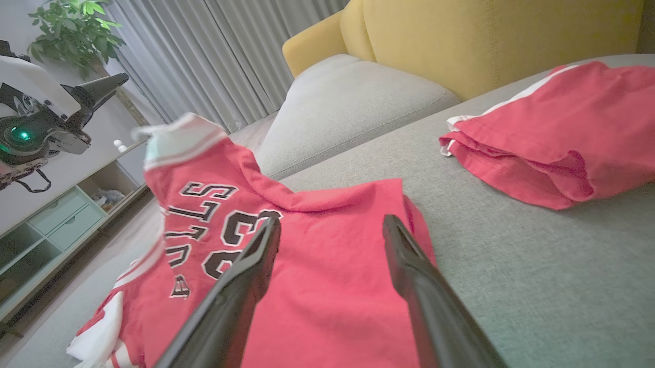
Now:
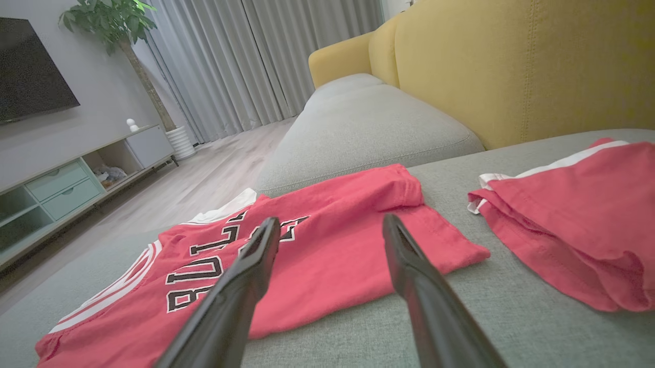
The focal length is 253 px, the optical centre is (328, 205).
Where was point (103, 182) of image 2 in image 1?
[103, 206]
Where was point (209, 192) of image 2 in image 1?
hidden
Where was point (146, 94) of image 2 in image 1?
[128, 112]
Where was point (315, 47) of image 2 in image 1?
[287, 38]
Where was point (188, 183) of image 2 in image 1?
hidden
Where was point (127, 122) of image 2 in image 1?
[115, 144]
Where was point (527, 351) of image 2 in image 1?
[496, 253]
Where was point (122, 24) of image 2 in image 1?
[90, 46]
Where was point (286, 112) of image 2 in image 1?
[270, 107]
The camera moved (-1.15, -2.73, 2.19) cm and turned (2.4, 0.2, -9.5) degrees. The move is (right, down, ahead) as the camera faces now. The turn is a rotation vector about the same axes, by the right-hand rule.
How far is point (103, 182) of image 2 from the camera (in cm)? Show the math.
Match in image 1: (103, 206)
Lens distortion: small
Corrected for the turn = (103, 206) rotated by (-2.4, -0.2, 9.5) degrees = (104, 179)
Disparity in y = 179 - 182 = -3 px, too small to triangulate
Depth by eye: about 214.4 cm
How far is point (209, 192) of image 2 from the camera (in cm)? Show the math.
Match in image 1: hidden, so can't triangulate
Depth by eye: about 177.2 cm
